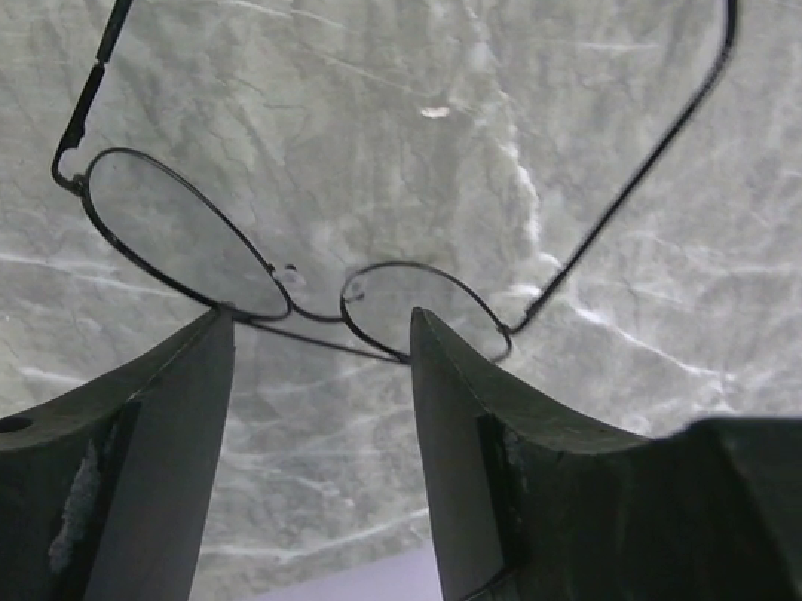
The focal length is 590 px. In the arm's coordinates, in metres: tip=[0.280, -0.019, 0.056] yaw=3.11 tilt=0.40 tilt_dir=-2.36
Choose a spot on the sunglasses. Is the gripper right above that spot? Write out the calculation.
Sunglasses: pixel (173, 232)
Going straight down, the gripper lands at: (283, 232)
Offset right in the picture ≈ -0.033 m
Offset up in the picture ≈ 0.005 m
Picture right, in the arm's axes = (cos(yaw), sin(yaw)) = (cos(3.11), sin(3.11)) = (-1.000, 0.032)
Picture up, in the arm's axes = (-sin(yaw), cos(yaw)) = (-0.032, -1.000)
Move = offset right · picture right + offset up · picture up = -0.033 · (-1.000, 0.032) + 0.005 · (-0.032, -1.000) = (0.033, -0.006) m
New position = tip + move = (0.280, -0.019) + (0.033, -0.006) = (0.313, -0.025) m
Distance to move = √(0.033² + (-0.006)²) = 0.034 m
Lined up (within 0.02 m)? 0.034 ≥ 0.02, so no
